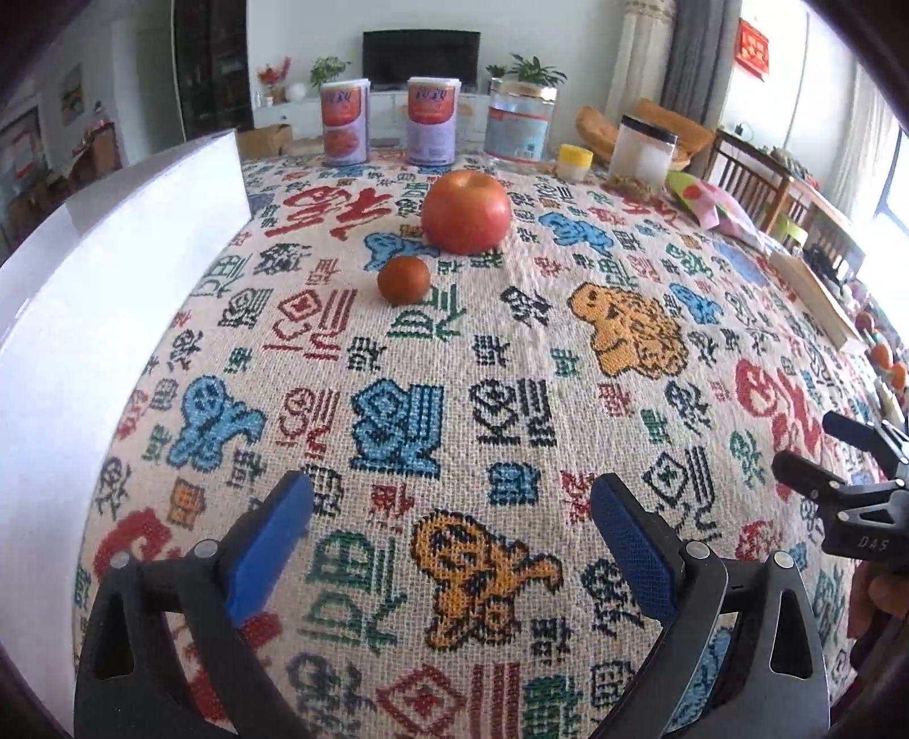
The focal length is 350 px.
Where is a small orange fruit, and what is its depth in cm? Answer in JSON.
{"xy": [404, 279], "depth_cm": 20.1}
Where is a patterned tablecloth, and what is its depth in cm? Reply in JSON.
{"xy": [512, 353], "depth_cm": 19.5}
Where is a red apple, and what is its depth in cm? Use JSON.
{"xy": [466, 212], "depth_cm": 22.5}
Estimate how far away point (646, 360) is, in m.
0.203
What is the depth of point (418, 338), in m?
0.199
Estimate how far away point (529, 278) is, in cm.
24.2
